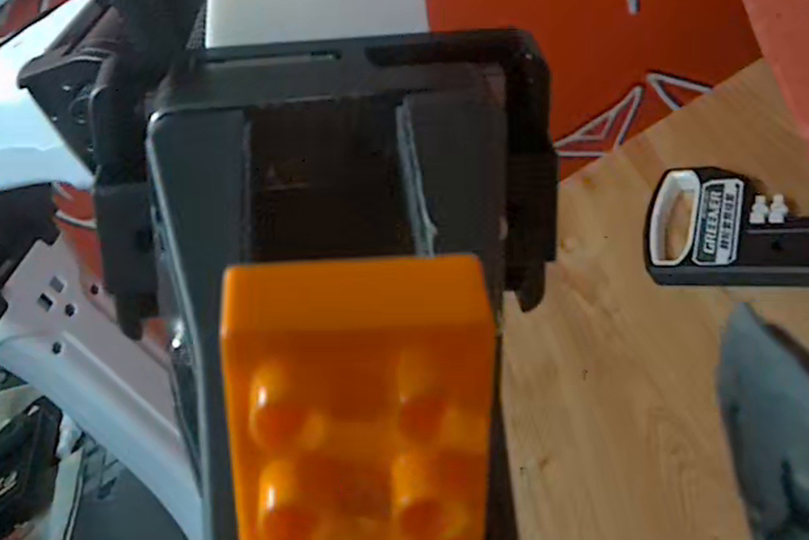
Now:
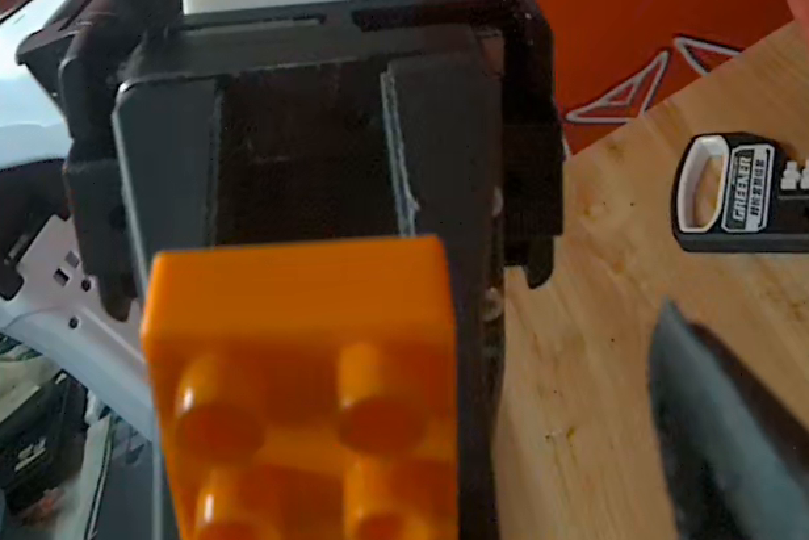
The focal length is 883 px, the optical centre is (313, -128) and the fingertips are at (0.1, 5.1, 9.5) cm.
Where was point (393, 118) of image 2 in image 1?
[409, 149]
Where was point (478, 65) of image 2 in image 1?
[484, 100]
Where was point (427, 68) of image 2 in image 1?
[439, 103]
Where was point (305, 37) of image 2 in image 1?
[322, 71]
